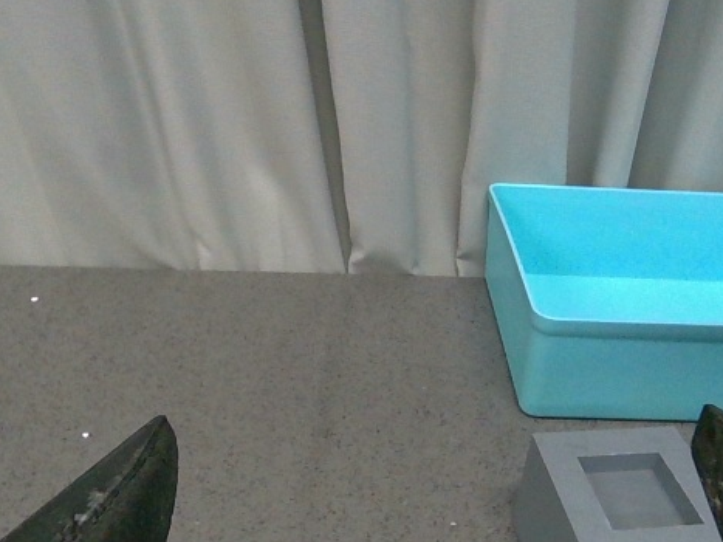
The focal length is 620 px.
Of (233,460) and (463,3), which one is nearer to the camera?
(233,460)

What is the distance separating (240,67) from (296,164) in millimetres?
101

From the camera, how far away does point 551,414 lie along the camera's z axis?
476 mm

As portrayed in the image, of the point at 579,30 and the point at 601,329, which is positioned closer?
the point at 601,329

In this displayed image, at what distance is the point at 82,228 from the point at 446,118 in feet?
1.28

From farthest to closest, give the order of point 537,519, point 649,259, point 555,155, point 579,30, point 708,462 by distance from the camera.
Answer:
point 649,259
point 555,155
point 579,30
point 537,519
point 708,462

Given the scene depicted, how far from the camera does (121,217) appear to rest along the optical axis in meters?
0.64

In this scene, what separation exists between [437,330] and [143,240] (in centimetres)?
32.2

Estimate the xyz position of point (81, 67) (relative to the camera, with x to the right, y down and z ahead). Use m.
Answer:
(-0.251, -0.182, 0.568)

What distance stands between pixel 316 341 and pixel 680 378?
30.2 centimetres

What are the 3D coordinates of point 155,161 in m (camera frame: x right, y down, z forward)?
(-0.205, -0.108, 0.627)

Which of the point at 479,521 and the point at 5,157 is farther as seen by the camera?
the point at 5,157

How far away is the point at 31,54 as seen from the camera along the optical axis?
558 millimetres

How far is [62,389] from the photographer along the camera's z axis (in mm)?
501

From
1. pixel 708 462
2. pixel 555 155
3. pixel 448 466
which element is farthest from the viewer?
pixel 555 155

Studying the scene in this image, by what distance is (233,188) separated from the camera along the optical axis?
0.64 m

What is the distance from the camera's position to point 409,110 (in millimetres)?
591

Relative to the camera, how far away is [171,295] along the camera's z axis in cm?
63.1

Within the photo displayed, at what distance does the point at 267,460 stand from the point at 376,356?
15.1 cm

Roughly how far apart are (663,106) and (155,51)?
48.5 centimetres

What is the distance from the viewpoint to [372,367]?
1.746 feet

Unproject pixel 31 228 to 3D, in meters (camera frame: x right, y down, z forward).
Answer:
(-0.348, -0.044, 0.657)

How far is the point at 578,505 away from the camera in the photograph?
309 mm
